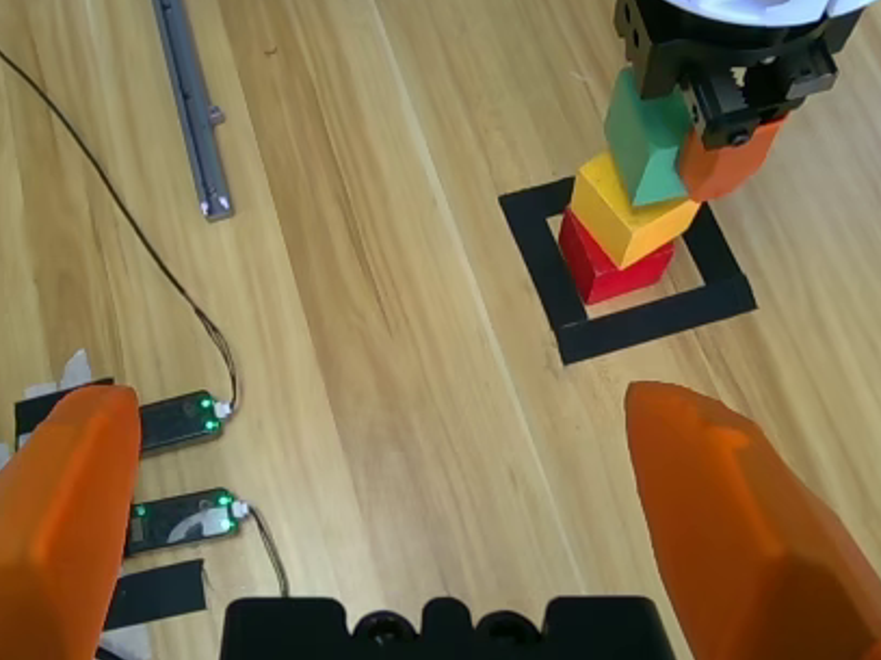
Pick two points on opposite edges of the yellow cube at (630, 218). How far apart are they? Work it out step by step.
True size: about 5.0 cm
Edge pixels: (577, 188), (670, 242)
Size in the image = sqrt((670 - 577)^2 + (242 - 188)^2) = 108 px
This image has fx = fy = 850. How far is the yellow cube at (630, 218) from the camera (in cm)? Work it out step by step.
Depth = focal length * true size / size in the image = 850 * 5.0 / 108 = 39.4 cm
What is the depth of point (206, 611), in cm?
41.1
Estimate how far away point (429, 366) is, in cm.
43.7
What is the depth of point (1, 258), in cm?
48.7
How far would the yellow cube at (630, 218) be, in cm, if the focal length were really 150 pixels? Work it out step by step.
Depth = focal length * true size / size in the image = 150 * 5.0 / 108 = 6.9 cm
